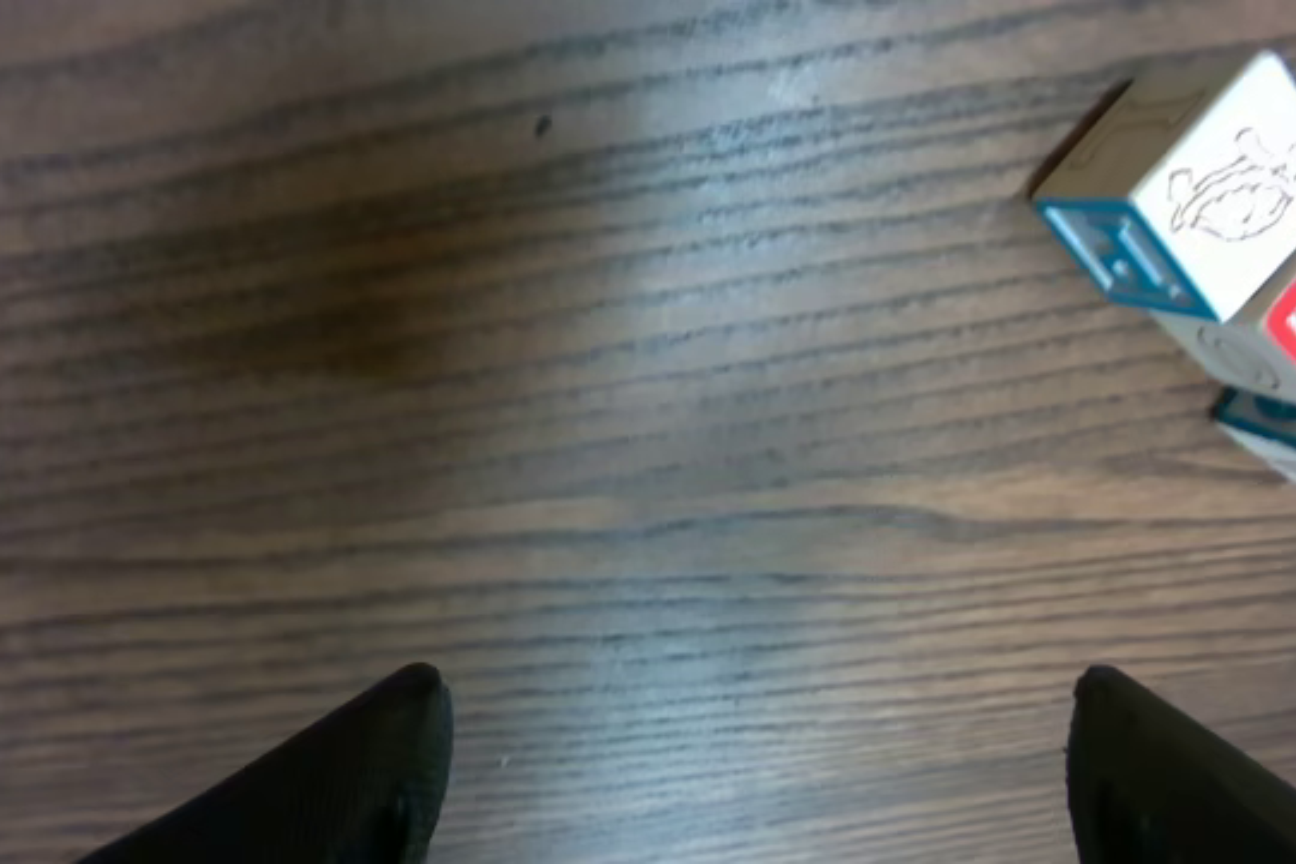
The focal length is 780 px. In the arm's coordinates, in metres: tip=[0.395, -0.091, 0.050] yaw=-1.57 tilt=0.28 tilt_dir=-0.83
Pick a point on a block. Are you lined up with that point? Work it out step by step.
Block: pixel (1201, 181)
Going straight down, the gripper lands at: (678, 529)
Gap right in the image ≈ 0.078 m
Gap up in the image ≈ 0.064 m
Image right, in the arm's axes = (cos(yaw), sin(yaw)) = (cos(-1.57), sin(-1.57)) = (0.001, -1.000)
Image up, in the arm's axes = (-sin(yaw), cos(yaw)) = (1.000, 0.001)
Move = gap right · image right + gap up · image up = 0.078 · (0.001, -1.000) + 0.064 · (1.000, 0.001) = (0.064, -0.078) m
New position = tip + move = (0.395, -0.091) + (0.064, -0.078) = (0.459, -0.169) m
Distance to move = √(0.064² + (-0.078)²) = 0.101 m
Lined up (within 0.02 m)? 0.101 ≥ 0.02, so no
